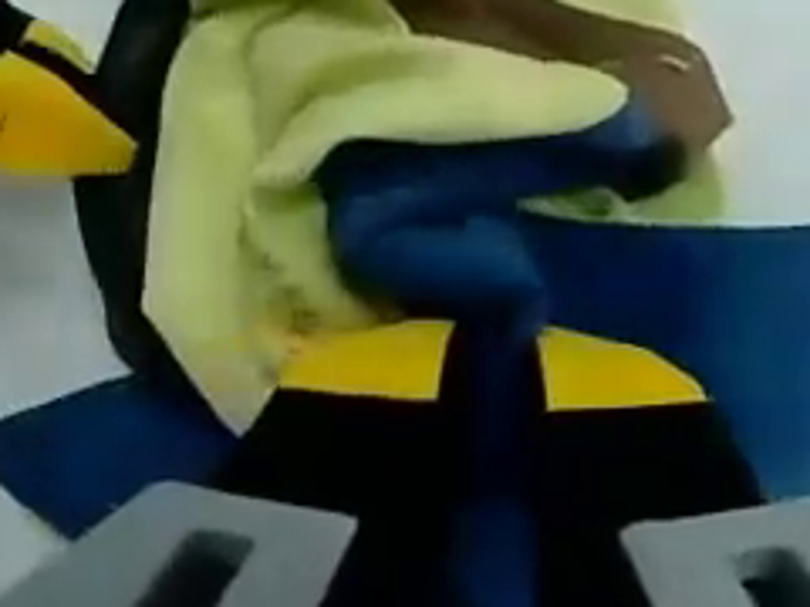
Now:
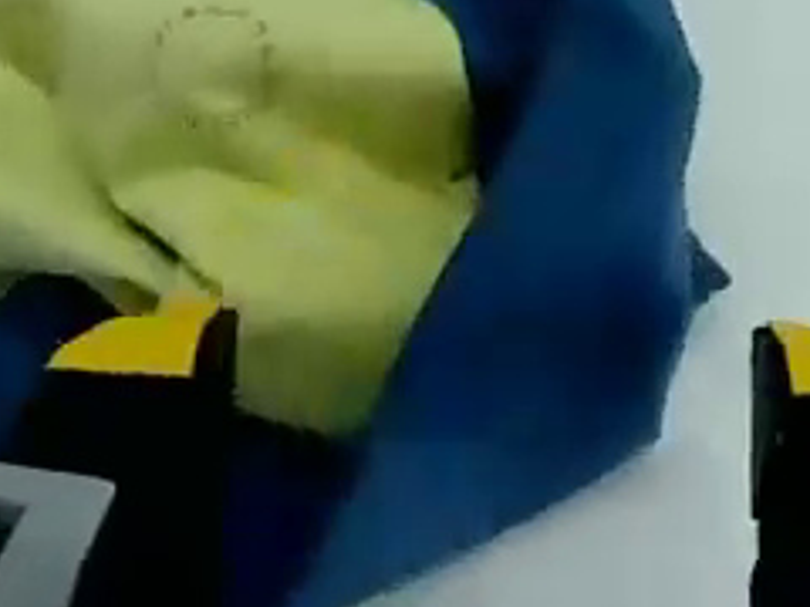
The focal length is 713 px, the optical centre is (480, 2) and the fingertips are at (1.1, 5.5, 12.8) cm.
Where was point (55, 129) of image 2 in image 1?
[277, 117]
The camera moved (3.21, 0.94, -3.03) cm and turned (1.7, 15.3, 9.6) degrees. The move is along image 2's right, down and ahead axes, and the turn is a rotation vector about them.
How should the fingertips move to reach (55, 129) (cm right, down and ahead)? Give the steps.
In image 1: (277, 117)
Lens distortion: too large to triangulate
Depth ≈ 16.4 cm
Right of the camera ≈ -11.4 cm
Down from the camera ≈ 3.4 cm
From the fingertips = (right, down, depth) − fingertips = (-11.4, 3.4, 16.4) − (1.1, 5.5, 12.8) = (-12.5, -2.1, 3.6) cm
Between the fingers? no
